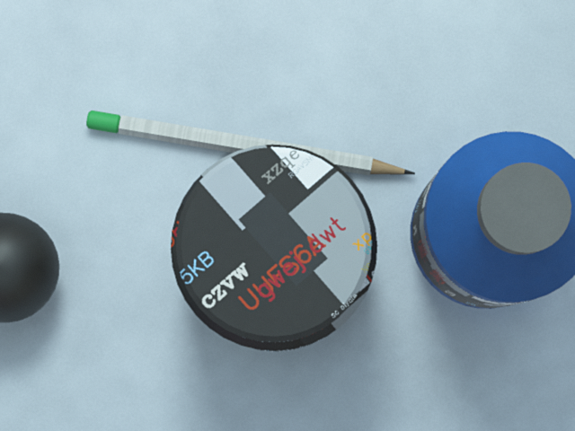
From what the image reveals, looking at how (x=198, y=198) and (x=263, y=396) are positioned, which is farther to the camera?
(x=263, y=396)

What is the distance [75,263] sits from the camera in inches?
30.31

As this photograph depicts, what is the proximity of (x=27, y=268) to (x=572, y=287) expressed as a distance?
0.707 feet

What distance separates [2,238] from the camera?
0.730 m

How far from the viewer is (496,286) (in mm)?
671

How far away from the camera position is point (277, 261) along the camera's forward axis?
0.671 meters

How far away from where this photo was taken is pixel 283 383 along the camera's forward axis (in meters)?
0.766

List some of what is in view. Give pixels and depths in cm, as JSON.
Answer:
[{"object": "bottle", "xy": [498, 222], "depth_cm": 63.9}, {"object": "pencil", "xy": [226, 141], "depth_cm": 76.6}]

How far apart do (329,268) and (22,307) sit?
0.133 meters

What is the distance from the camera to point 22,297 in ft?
2.403

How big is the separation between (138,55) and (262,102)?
0.053 meters

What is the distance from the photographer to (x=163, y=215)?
2.531 ft

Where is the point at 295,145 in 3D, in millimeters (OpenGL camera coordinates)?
(3, 28, -769)

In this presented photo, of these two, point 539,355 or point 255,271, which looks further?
point 539,355

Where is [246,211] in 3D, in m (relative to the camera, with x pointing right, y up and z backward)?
(-0.014, 0.001, -0.672)

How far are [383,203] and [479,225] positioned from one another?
11.9 cm

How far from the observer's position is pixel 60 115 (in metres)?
0.774
